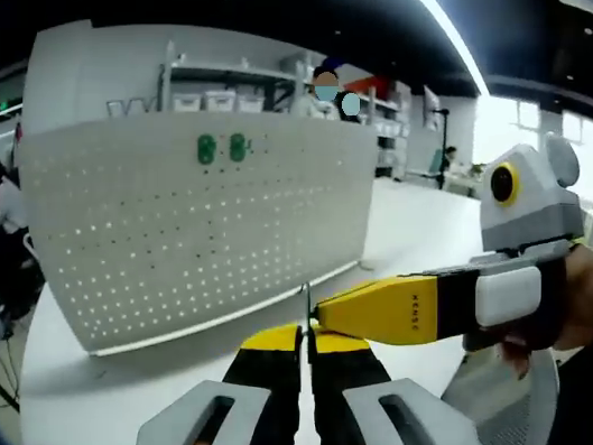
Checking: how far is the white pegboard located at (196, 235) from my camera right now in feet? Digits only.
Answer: 1.1
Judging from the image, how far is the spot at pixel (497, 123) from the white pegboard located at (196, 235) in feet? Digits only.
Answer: 18.5
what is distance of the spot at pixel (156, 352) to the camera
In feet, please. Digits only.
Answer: 1.1
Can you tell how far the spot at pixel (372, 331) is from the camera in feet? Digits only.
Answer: 0.3
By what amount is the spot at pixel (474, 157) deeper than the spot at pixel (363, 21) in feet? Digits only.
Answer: 5.1
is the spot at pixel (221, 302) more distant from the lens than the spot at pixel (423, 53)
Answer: No.
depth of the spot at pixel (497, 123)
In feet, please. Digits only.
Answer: 10.9
